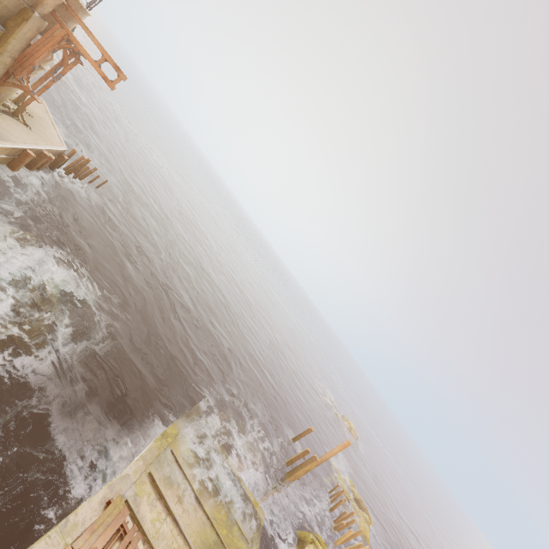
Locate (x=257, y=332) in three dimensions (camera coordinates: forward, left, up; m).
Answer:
(42.91, 2.61, -9.05)

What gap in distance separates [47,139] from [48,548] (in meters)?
20.8

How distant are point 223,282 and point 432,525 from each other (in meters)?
88.1

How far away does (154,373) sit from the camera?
52.9 ft

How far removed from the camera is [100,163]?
3041 cm

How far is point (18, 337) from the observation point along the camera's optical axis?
9.98 m

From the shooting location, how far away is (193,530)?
35.1ft

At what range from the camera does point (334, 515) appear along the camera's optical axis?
24.9 metres

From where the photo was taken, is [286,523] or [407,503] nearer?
[286,523]

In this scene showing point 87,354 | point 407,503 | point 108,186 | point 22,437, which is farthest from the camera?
point 407,503

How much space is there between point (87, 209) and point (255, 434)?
21.9 m

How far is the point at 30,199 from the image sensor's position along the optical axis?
16375 mm

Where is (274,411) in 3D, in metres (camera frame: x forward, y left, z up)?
(28.44, -0.04, -14.17)

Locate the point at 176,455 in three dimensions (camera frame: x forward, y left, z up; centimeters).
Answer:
(1228, 439, -812)

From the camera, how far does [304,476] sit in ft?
81.3

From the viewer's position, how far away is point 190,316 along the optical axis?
2528 cm

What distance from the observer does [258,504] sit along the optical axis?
15398 millimetres

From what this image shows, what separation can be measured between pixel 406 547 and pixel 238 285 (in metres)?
46.4

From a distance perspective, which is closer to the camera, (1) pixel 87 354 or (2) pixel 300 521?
(1) pixel 87 354

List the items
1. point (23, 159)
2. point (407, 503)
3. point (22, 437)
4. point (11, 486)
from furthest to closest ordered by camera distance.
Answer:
1. point (407, 503)
2. point (23, 159)
3. point (22, 437)
4. point (11, 486)

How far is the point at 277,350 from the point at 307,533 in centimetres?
3011

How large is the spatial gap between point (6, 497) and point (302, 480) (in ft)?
73.5
